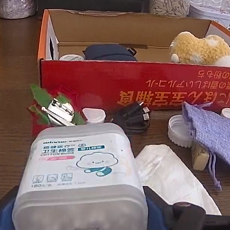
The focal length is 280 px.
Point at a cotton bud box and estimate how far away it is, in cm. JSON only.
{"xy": [80, 192], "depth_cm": 11.4}
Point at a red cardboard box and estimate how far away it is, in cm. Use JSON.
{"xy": [159, 94], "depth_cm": 31.4}
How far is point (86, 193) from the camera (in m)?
0.113
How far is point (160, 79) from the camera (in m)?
0.302
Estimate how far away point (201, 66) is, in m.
0.295
